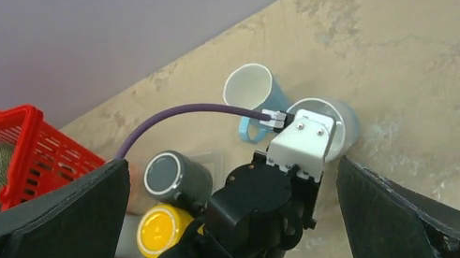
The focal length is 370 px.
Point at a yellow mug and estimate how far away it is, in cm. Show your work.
Position in the image: (162, 227)
Edge pixels: (139, 249), (179, 209)
Span in the image = √((179 - 139)² + (249 - 209)²) = 57 px
Physical span ≈ 8.4 cm
Depth = focal length × physical span / span in the image = 370 × 8.4 / 57 = 54.5 cm
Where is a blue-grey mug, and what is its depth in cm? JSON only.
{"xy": [251, 89], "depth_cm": 58.2}
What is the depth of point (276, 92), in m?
0.55
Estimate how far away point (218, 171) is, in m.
0.65
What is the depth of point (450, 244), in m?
0.07
